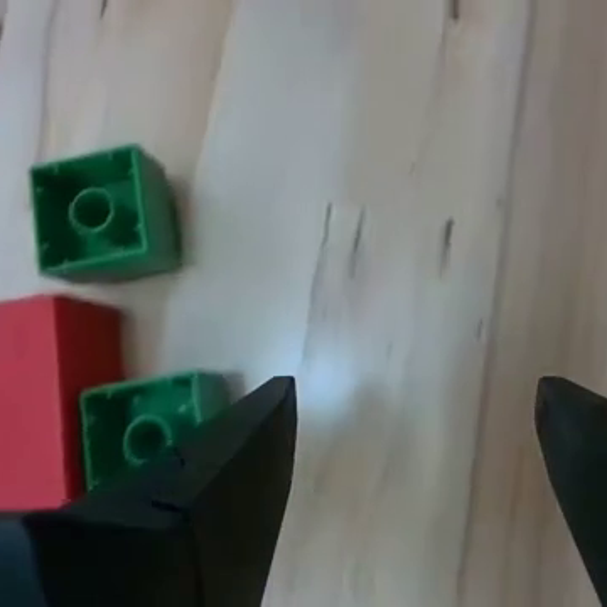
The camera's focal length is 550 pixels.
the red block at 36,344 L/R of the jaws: left
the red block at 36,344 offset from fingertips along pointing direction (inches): 1
